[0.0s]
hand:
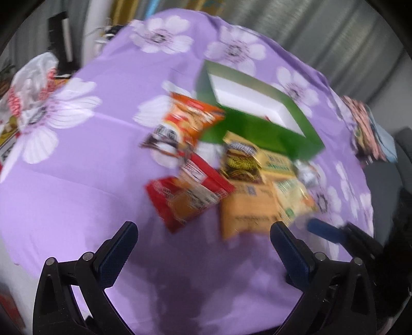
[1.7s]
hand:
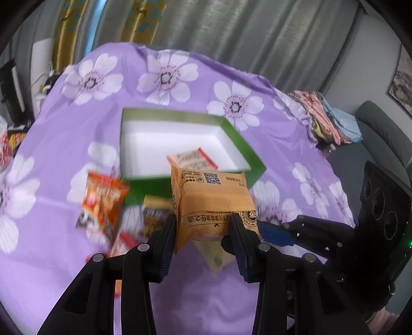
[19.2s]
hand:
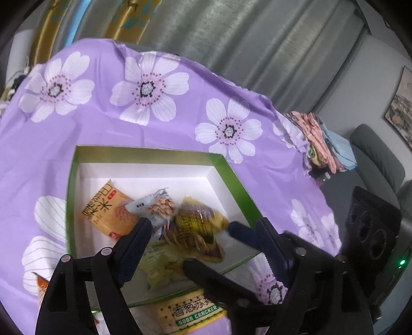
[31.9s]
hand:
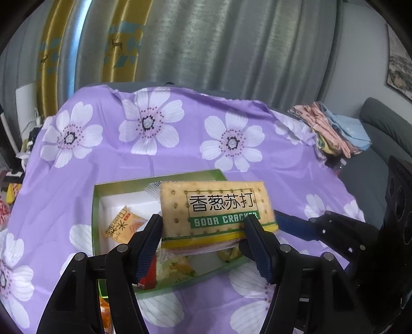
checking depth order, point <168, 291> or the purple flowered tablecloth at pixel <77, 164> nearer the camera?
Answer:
point <168, 291>
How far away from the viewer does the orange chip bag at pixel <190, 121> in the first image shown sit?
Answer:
Estimated at 7.2 inches.
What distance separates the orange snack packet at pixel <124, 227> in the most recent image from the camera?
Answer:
The camera is 9.3 inches from the orange snack packet at pixel <124, 227> in the most recent image.
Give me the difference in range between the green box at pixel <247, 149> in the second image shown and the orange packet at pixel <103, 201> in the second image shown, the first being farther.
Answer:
7.1 inches farther.
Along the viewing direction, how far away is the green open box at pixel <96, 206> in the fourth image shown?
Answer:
8.8 inches or so.
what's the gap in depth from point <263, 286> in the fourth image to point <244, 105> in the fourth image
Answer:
Approximately 10.7 inches.
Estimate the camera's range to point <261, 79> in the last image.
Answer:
Depth: 35.1 inches.
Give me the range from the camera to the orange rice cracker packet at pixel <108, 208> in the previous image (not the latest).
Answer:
Approximately 6.9 inches.
